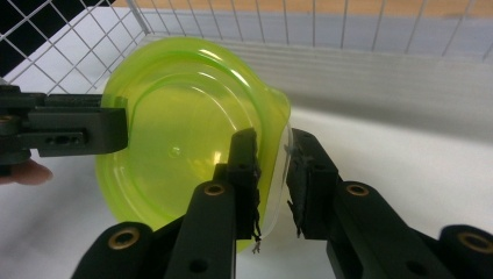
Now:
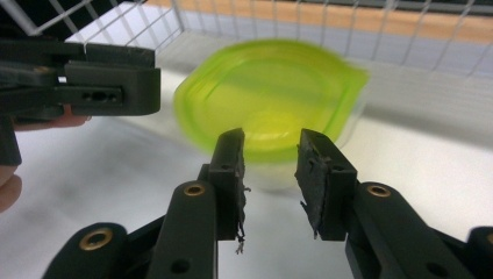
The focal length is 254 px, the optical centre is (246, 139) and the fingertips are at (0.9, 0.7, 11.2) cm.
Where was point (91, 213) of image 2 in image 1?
[61, 243]
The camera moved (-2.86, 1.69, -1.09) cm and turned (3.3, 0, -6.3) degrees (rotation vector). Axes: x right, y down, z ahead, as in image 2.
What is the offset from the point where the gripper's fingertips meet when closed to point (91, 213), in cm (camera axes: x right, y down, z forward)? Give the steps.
Match in image 1: (61, 243)
Lens distortion: small
With the camera's turn undone = (61, 243) rotated by (-3.3, 0, 6.3) degrees = (45, 239)
Shift in x = 45 - 91 = -46 px
Pixels from centre = 45 - 246 = -201 px
Depth = (focal length * move right - pixels from centre * move ahead) / shift = (254 * (-2.86) - (-201) * (-1.09)) / (-46) = (-726.44 - 219.09) / (-46) = -945.53 / (-46) = 20.6 cm
Right of the camera ~ -12.7 cm
Down from the camera ~ 6.1 cm
From the fingertips = (right, down, depth) - fingertips = (-12.7, 6.1, 20.6) - (0.9, 0.7, 11.2) = (-13.6, 5.4, 9.4) cm
Between the fingers? no
